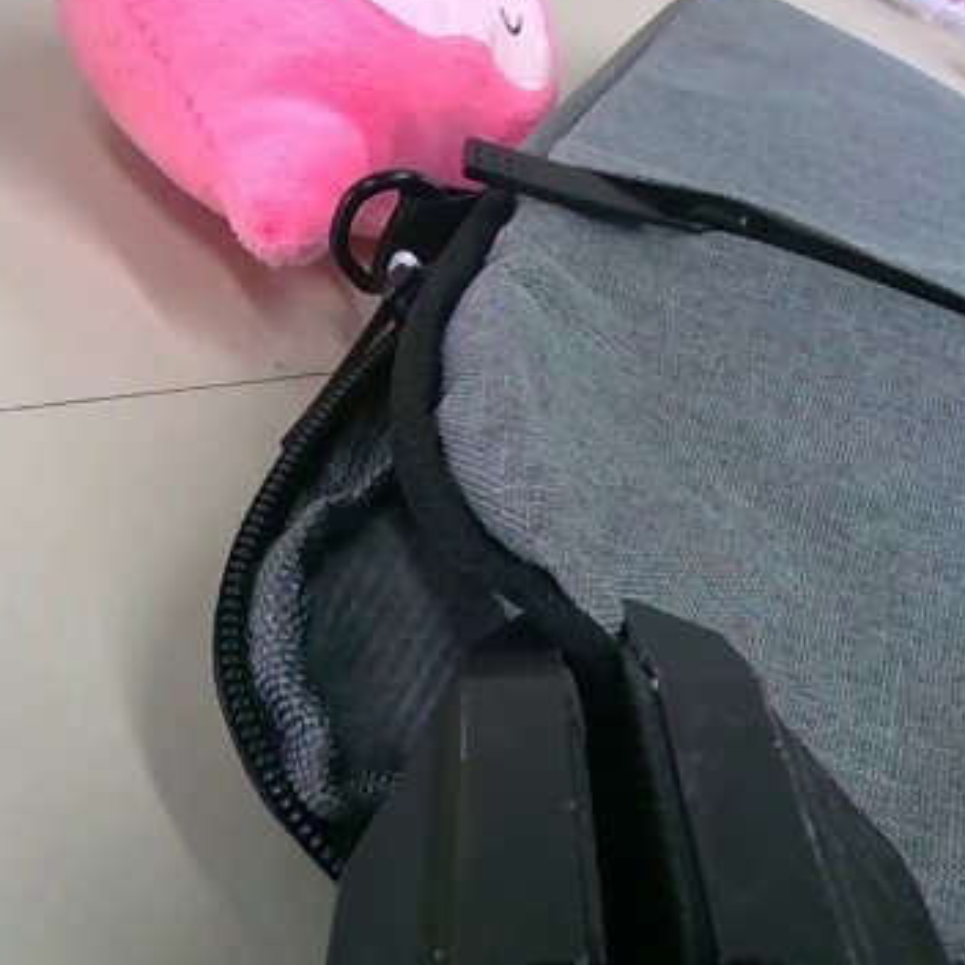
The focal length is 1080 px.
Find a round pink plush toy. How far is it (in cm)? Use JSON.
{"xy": [289, 45], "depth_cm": 16.5}
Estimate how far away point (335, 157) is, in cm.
16.8
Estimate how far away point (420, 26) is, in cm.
17.2
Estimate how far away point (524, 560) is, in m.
0.099
